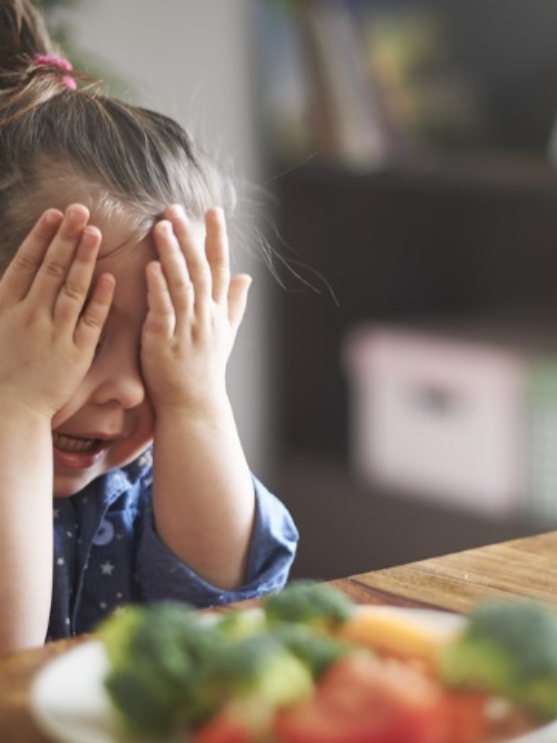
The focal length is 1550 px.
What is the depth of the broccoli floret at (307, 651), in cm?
59.1
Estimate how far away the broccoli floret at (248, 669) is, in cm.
55.2
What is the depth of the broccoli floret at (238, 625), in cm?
63.2
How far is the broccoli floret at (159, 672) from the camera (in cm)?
56.2
